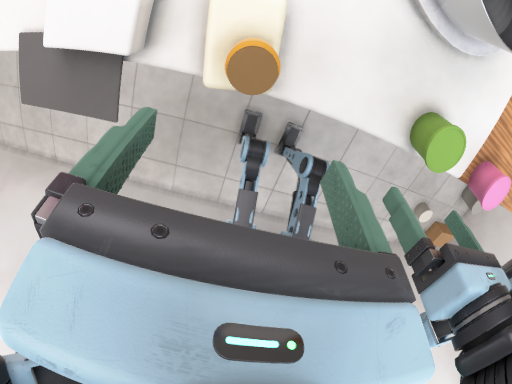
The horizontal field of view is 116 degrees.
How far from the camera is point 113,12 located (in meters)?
0.278

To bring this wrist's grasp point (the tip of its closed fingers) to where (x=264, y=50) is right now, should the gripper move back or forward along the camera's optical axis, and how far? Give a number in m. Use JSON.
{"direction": "forward", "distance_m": 0.124}

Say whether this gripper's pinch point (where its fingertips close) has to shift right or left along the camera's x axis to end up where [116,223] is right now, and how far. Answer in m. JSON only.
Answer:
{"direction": "left", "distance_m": 0.027}

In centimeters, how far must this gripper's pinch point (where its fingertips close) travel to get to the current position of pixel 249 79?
18.8

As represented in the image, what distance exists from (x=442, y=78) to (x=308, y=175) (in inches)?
22.09

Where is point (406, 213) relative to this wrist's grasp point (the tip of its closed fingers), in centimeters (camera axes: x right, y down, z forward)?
(14.1, 4.6, 4.7)

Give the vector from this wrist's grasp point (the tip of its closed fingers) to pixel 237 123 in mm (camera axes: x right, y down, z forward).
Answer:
(-88, -324, 1112)

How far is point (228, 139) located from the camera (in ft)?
4.332

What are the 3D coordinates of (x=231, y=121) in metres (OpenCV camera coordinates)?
(-0.125, -0.360, 1.255)

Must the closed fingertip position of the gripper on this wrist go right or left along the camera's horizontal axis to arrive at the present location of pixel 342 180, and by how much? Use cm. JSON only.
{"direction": "right", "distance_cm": 5.6}

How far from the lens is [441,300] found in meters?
0.145

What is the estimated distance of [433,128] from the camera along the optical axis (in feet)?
1.357

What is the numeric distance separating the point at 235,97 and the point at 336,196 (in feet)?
3.744

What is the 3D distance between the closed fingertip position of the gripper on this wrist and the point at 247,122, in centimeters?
111.6

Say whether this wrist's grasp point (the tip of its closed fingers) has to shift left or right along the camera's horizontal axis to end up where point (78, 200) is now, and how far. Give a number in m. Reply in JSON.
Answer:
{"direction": "left", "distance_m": 0.040}

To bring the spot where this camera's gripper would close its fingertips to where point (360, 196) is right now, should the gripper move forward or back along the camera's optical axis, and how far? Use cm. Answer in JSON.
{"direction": "back", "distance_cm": 2.1}

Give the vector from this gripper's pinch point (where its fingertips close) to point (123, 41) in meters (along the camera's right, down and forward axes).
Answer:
(-0.202, -0.210, 0.161)

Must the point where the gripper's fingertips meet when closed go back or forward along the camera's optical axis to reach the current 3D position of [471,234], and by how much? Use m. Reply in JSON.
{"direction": "forward", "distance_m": 0.071}

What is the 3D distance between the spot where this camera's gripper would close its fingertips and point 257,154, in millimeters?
690

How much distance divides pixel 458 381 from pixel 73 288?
2082 mm
